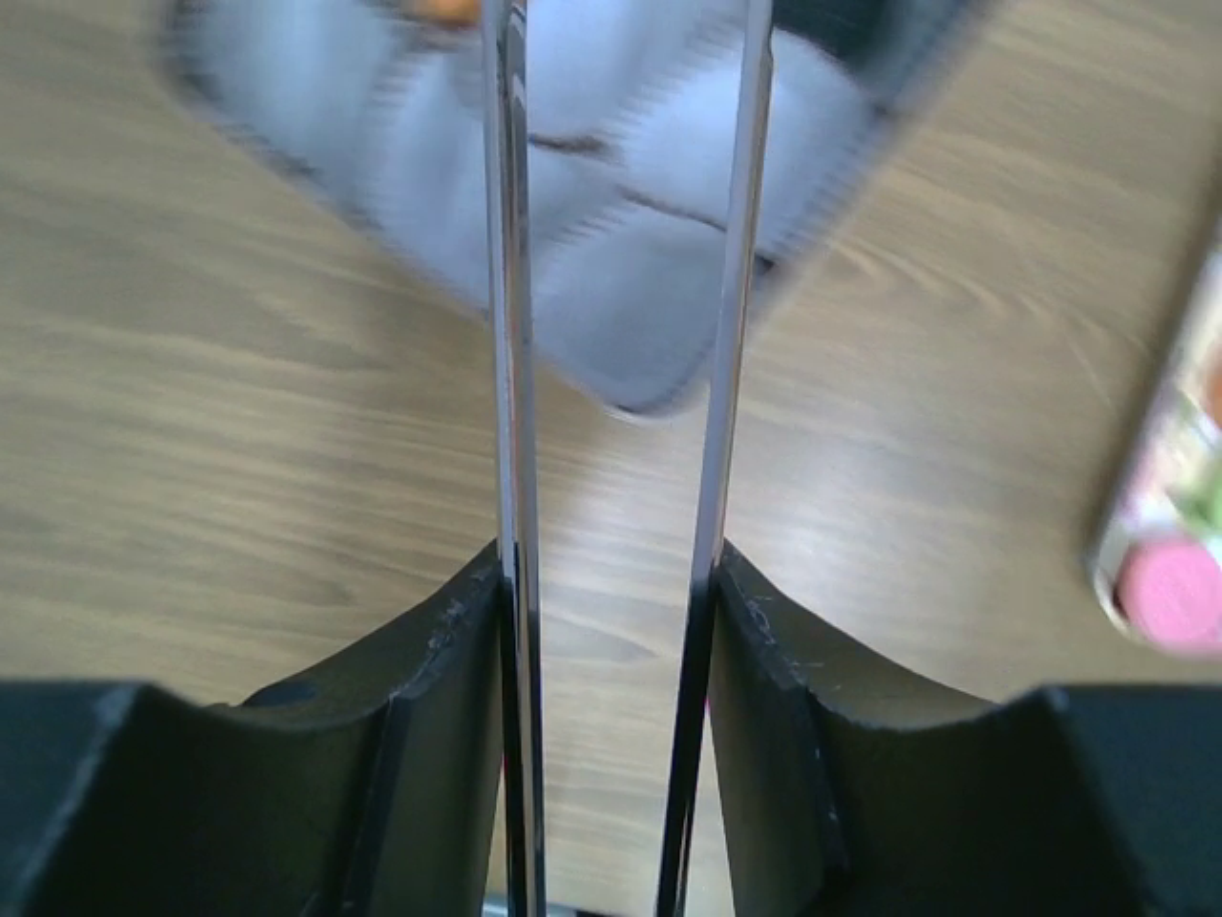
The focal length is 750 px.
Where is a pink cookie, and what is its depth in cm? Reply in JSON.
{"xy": [1169, 591], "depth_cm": 29.8}
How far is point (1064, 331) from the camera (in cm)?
28.9
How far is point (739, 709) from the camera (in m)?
0.105
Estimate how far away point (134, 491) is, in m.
0.280
